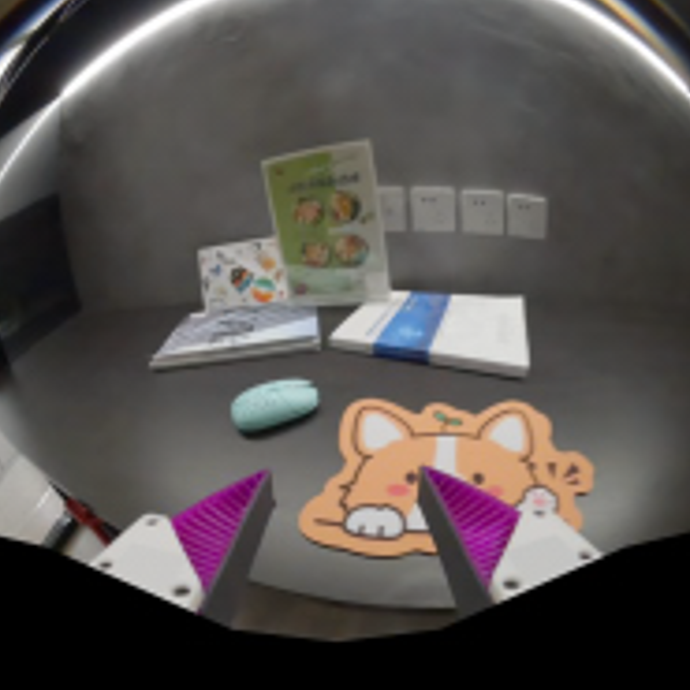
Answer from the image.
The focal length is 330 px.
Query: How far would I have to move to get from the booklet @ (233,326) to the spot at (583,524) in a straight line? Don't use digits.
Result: sixty-two centimetres
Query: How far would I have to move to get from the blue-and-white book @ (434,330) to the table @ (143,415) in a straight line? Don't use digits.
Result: forty-five centimetres
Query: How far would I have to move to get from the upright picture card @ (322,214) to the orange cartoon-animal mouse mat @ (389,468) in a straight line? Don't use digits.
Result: forty-six centimetres
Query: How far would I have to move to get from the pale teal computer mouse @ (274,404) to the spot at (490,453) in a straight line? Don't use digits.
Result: twenty-three centimetres
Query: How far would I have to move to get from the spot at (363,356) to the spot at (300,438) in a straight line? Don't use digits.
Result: nineteen centimetres
